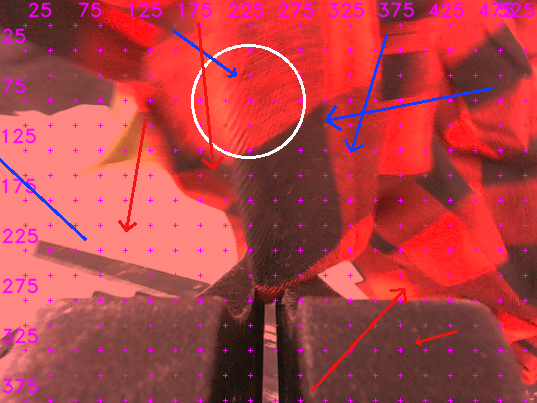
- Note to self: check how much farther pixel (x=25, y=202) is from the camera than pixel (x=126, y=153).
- I'd say 270 mm.
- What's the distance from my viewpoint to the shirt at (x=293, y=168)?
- About 98 mm.
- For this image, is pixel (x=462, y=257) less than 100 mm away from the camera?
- No
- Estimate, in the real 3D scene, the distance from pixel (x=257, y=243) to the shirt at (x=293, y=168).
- About 25 mm, straight-line.
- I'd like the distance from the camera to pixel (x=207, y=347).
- Maybe 33 mm.
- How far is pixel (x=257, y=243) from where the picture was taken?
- Roughly 94 mm from the viewpoint.
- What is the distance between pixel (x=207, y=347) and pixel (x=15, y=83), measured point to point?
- My estimate is 302 mm.
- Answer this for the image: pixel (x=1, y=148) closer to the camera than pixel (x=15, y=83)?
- No
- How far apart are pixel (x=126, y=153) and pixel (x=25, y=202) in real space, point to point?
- It comes to 395 mm.
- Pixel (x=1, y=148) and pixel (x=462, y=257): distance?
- Roughly 601 mm.
